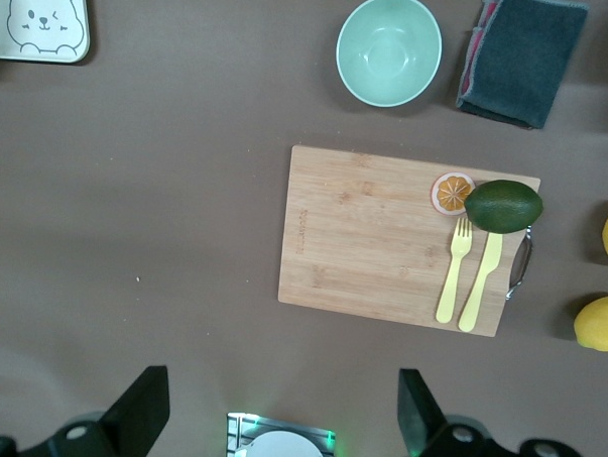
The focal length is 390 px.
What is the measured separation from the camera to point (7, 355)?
74.6 cm

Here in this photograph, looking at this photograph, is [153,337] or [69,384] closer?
[153,337]

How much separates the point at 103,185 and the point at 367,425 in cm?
58.6

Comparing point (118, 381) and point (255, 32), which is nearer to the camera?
point (255, 32)

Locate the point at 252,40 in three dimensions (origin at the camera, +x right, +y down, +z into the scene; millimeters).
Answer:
(-68, -249, 521)

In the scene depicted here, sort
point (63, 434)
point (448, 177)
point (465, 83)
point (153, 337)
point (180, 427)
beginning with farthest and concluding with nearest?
point (180, 427)
point (153, 337)
point (448, 177)
point (465, 83)
point (63, 434)

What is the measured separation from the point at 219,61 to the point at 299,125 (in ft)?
0.46

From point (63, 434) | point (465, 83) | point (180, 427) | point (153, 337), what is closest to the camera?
point (63, 434)

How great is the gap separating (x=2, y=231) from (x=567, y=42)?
2.880ft

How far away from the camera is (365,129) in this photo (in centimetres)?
52.7

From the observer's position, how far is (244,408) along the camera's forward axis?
0.69 m

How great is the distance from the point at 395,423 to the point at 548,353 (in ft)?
0.87

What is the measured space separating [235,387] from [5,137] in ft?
1.81

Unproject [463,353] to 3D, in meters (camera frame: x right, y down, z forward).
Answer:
(0.246, 0.193, 0.591)

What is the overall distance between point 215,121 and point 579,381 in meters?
0.67

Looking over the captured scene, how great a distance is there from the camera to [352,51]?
479 mm

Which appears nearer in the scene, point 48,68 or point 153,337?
point 48,68

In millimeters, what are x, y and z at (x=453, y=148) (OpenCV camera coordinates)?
(198, -106, 514)

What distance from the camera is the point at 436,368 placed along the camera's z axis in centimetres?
60.5

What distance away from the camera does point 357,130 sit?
0.53 meters

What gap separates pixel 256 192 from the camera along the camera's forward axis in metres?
0.58

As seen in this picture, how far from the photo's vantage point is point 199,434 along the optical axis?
0.72 meters

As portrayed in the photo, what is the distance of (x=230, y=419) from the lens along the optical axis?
0.70m
